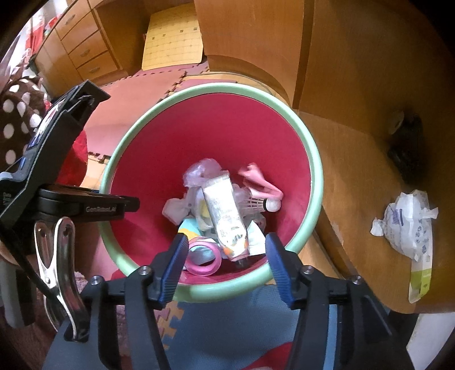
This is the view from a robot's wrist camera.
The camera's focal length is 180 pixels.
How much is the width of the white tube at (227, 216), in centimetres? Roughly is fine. I'd put it at 3 centimetres.
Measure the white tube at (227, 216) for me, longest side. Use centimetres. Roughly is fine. Looks like 10 centimetres.
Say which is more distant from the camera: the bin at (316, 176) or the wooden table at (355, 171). Probably the wooden table.
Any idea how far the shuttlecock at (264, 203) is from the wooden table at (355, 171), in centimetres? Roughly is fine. Somewhere around 21 centimetres.
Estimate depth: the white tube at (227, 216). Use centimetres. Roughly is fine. 20 centimetres from the camera.
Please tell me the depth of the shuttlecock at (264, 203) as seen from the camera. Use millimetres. 243 millimetres.
